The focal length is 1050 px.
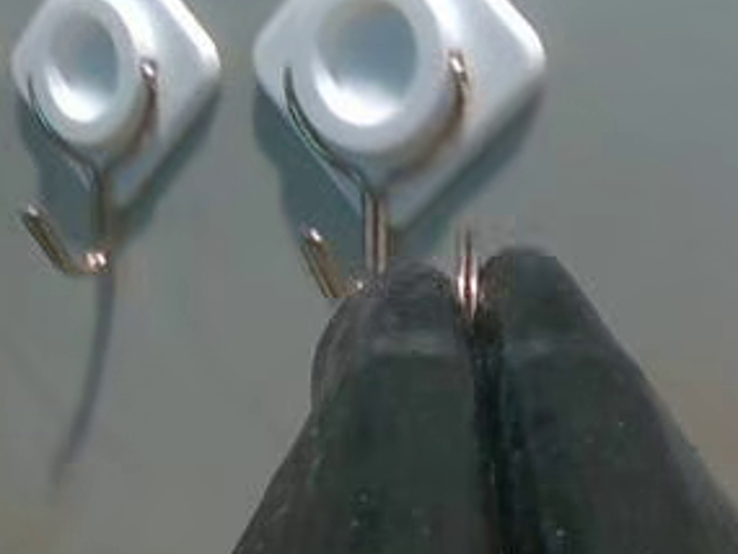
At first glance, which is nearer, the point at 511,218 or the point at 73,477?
the point at 511,218

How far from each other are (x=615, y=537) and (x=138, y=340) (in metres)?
0.142

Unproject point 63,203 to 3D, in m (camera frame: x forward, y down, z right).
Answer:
(0.199, -0.014, -0.058)

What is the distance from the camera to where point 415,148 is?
0.501ft

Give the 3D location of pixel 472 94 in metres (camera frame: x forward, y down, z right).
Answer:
(0.147, -0.026, 0.015)

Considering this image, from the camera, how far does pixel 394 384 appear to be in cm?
7.2

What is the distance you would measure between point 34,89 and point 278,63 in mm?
57

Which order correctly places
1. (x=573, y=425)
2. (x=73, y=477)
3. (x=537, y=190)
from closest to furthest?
(x=573, y=425)
(x=537, y=190)
(x=73, y=477)

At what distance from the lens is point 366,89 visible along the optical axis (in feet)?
0.514

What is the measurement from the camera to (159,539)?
0.641ft

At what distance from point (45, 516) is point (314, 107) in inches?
4.25

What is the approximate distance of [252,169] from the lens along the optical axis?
6.78 inches

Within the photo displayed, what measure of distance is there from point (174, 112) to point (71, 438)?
70 millimetres

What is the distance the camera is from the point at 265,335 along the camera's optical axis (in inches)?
6.90

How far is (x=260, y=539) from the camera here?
6.7 centimetres

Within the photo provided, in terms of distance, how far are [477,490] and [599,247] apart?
80mm

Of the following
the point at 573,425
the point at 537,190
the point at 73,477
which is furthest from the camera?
the point at 73,477

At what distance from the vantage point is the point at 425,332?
0.079m

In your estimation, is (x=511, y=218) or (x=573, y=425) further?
(x=511, y=218)

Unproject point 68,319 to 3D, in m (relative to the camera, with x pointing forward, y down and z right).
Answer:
(0.202, 0.008, -0.057)

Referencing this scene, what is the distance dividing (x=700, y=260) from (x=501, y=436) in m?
0.073

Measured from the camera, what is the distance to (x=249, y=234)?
0.174m
